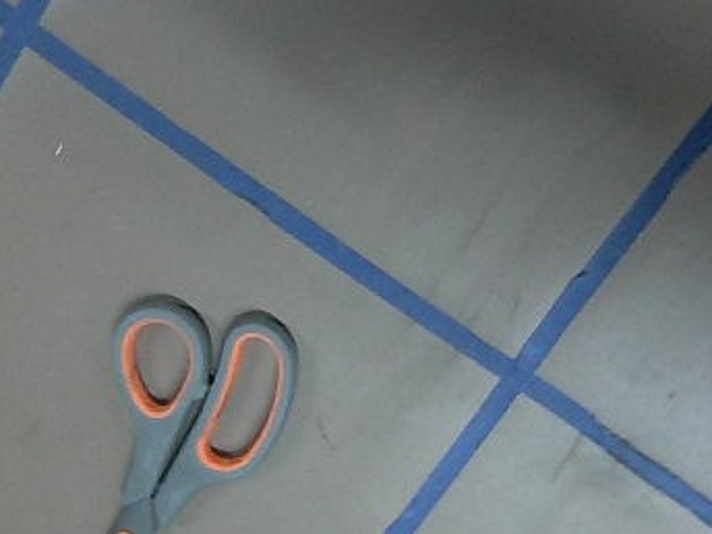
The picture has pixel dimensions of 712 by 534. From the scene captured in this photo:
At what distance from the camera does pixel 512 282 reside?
0.383 meters

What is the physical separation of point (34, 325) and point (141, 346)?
0.045 m

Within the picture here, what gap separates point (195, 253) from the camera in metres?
0.397

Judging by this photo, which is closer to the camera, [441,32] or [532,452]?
[441,32]

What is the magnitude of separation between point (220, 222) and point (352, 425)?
0.099 meters

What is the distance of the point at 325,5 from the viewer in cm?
37.2

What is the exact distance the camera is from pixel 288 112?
38.1 centimetres

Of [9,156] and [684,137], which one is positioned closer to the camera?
[684,137]

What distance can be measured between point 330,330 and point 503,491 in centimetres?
10.0

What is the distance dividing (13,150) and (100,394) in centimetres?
10.4

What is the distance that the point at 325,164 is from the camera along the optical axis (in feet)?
1.258

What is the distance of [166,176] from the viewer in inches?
15.43

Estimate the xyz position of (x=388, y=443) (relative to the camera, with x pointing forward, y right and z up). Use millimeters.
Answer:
(402, 13, -74)

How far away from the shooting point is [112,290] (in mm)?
404

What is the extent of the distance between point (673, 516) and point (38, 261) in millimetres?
282

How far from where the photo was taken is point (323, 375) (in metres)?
0.400

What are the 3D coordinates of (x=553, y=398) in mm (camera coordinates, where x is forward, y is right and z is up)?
(390, 81, -54)

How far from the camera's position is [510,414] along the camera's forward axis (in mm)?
393

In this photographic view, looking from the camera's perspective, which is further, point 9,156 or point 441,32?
point 9,156

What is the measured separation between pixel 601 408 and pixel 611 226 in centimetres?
7.6

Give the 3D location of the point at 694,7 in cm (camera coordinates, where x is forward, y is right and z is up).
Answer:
(35.5, 12.5, 9.7)
